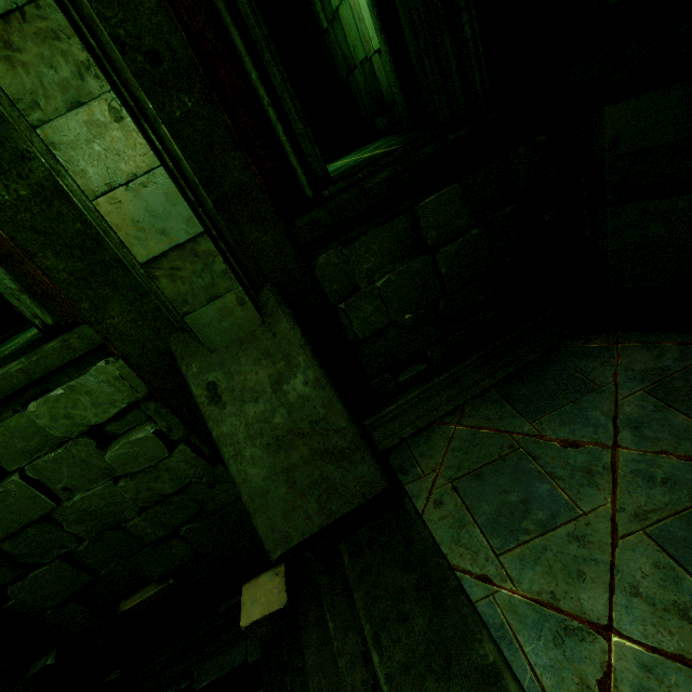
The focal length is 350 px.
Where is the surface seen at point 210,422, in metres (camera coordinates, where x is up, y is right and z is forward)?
(-0.55, -0.98, 2.51)

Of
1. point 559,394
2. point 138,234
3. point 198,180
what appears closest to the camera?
point 138,234

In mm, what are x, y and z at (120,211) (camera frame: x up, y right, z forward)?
(820, -1373, 2107)

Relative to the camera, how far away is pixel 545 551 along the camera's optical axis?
222 centimetres

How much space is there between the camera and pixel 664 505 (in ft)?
7.05

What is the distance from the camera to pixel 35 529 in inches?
119

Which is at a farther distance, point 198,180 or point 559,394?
point 559,394

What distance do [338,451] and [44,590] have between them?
10.7 ft

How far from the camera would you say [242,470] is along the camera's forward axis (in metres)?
2.42

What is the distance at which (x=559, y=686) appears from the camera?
5.74ft

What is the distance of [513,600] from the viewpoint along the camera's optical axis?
2.09 m

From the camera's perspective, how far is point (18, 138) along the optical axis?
1.99 metres

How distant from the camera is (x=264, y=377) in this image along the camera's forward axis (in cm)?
255

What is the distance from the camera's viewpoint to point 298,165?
9.08 feet

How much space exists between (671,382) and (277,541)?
3242 millimetres

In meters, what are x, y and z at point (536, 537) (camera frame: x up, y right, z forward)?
(-1.28, 1.27, 2.30)

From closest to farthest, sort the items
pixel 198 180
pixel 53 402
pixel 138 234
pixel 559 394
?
pixel 138 234 → pixel 198 180 → pixel 53 402 → pixel 559 394

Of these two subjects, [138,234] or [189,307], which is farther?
[189,307]

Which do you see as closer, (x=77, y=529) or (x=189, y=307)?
(x=189, y=307)

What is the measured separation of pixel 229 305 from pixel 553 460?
8.89 feet

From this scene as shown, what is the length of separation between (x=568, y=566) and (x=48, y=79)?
4.00m

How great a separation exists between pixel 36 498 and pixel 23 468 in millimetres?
273

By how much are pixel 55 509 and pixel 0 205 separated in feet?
8.03
